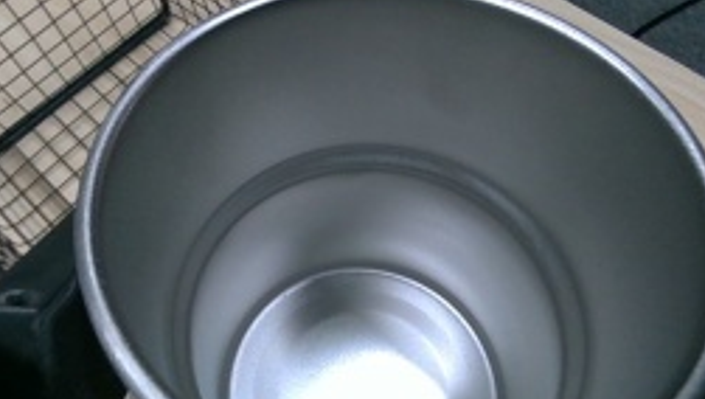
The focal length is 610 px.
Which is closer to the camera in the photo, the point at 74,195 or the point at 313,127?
the point at 313,127

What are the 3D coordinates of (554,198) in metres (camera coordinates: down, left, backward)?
(0.000, -0.032, -0.099)

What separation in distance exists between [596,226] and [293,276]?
0.06 meters

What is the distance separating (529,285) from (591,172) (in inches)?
0.94

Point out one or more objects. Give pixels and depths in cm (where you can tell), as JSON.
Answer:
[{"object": "cup", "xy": [405, 248], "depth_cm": 12.4}, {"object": "basket", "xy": [26, 51]}]

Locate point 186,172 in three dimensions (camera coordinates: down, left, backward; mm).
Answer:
(-4, 25, -90)

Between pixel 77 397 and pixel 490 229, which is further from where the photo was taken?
pixel 490 229

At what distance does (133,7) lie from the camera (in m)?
0.32

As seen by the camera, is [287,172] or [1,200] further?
[1,200]

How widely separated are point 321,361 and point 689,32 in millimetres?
1289

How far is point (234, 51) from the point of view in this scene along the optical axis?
86mm

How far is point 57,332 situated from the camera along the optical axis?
0.07 meters

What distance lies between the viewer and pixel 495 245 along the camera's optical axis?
11.2cm

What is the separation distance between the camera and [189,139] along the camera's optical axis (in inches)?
3.48

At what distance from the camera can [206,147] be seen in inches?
3.61

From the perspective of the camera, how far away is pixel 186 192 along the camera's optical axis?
9.2cm

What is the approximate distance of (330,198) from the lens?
11.6cm
